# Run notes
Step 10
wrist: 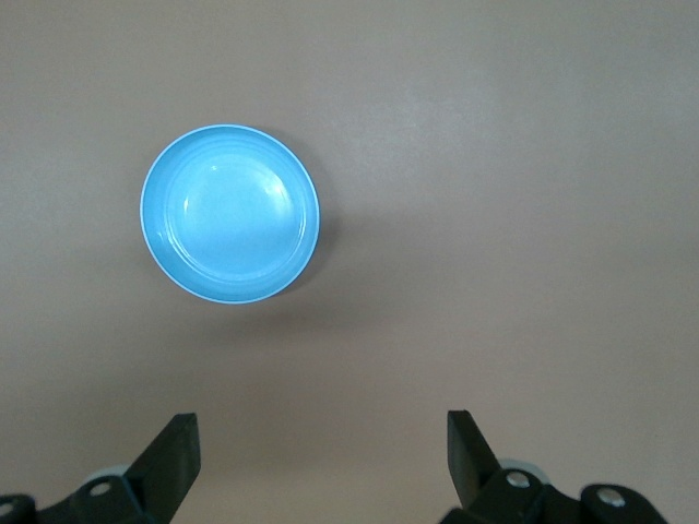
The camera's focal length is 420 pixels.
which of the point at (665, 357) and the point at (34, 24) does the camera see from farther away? The point at (665, 357)
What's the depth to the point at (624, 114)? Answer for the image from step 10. 466 mm
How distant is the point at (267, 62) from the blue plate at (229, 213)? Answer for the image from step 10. 170 mm
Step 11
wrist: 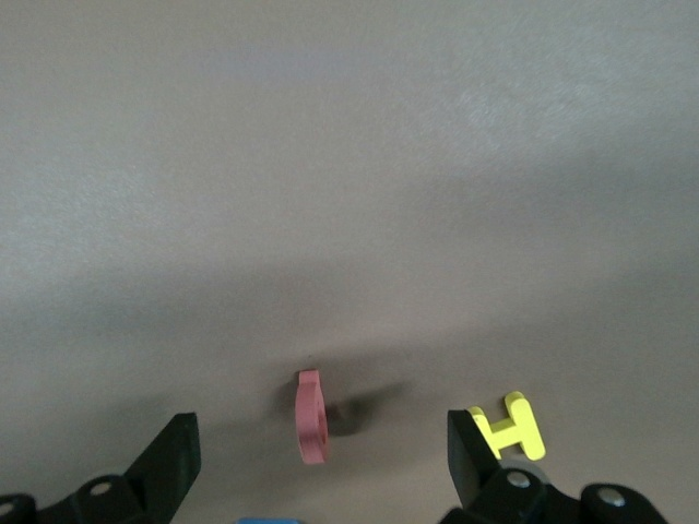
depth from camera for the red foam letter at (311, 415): 167 mm
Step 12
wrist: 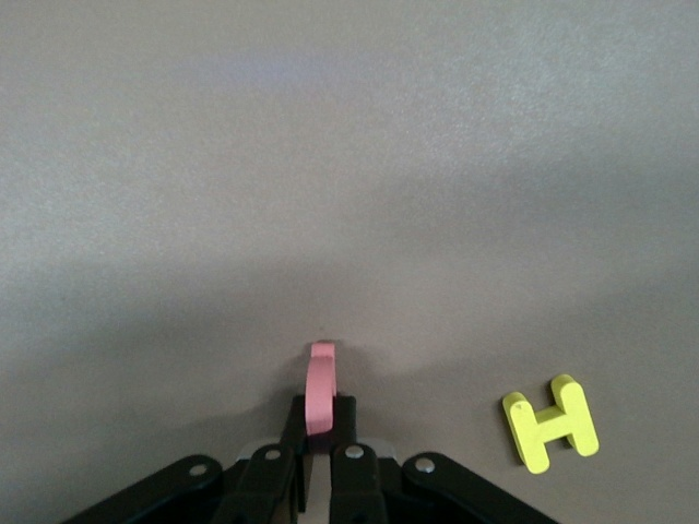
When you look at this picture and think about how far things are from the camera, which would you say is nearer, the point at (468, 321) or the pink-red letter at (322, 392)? The pink-red letter at (322, 392)
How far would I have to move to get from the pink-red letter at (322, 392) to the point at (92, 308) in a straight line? 94 mm
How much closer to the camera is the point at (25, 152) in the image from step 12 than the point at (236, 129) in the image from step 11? 30 mm
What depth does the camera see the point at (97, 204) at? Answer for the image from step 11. 183 mm
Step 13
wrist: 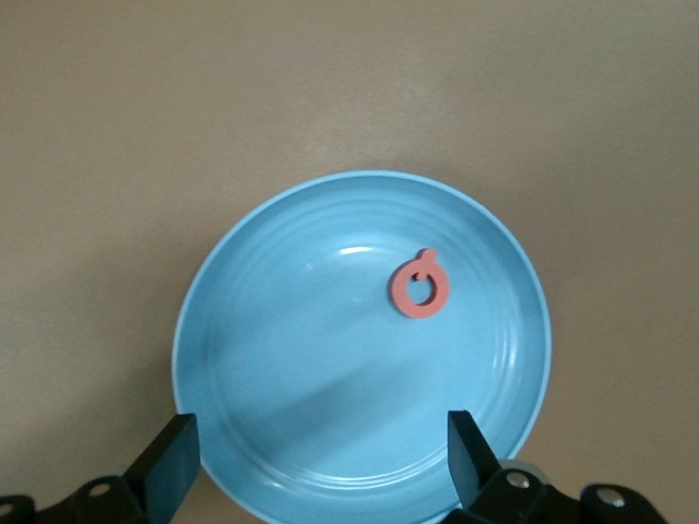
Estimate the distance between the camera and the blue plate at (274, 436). 232 mm
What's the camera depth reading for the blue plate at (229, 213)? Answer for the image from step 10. 482 mm
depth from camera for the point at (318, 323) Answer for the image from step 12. 160 mm
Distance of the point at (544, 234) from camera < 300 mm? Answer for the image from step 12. Yes
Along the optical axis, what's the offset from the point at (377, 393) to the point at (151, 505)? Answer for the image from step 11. -82 mm
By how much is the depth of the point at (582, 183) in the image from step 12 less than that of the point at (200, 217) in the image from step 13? 66 mm
